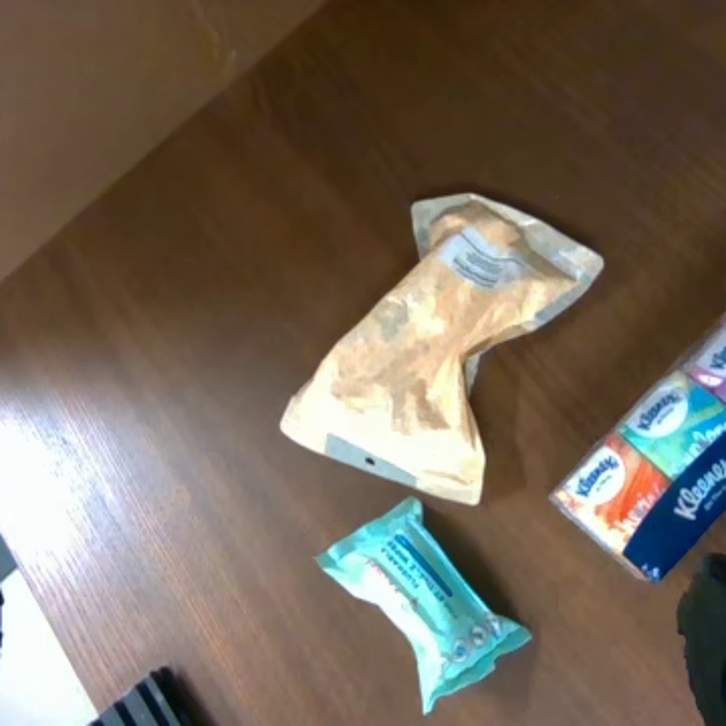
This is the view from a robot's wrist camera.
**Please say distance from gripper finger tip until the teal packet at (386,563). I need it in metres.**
Close to 0.326 metres.

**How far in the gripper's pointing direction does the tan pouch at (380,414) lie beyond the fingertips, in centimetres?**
I'd say 31.6 centimetres.

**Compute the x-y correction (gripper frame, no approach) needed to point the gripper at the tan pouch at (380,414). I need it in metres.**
The in-plane displacement from the gripper axis to the tan pouch at (380,414) amounts to 0.009 metres right and 0.155 metres down.

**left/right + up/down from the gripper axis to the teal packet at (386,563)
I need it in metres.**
It's 0.012 metres right and 0.219 metres down in the gripper's frame.

